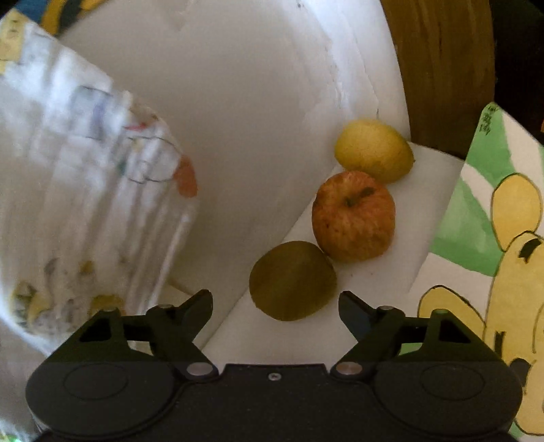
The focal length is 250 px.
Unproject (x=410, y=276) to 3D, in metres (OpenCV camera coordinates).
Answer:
(0.100, 0.031, 0.167)

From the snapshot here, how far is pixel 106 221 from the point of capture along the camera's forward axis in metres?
0.098

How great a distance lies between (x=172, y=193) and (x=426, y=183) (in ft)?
0.632

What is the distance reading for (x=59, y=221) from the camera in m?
0.080

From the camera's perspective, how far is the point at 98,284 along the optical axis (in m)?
0.103

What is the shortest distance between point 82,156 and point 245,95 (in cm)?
11.2

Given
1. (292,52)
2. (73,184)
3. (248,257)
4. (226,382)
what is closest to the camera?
(226,382)

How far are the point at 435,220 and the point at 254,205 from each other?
0.143 m

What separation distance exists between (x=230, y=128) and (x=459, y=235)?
0.180 m

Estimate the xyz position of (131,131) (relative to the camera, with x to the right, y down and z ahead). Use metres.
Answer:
(-0.061, -0.044, 0.089)

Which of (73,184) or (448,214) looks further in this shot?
(448,214)

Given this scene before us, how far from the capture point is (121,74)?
94 millimetres

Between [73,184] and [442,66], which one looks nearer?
[73,184]

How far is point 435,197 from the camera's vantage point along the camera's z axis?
177 millimetres

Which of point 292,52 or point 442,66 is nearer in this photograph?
point 442,66

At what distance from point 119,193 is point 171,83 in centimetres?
7.0

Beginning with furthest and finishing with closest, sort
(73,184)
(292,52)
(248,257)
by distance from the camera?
(248,257)
(292,52)
(73,184)

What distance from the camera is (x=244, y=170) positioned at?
17.6 centimetres

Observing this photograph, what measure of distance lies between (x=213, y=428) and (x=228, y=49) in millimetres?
179

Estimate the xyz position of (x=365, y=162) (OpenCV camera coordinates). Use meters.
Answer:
(0.069, -0.055, 0.182)

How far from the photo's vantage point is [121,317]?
0.078 m

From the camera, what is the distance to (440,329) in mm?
70

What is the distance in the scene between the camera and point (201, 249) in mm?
177
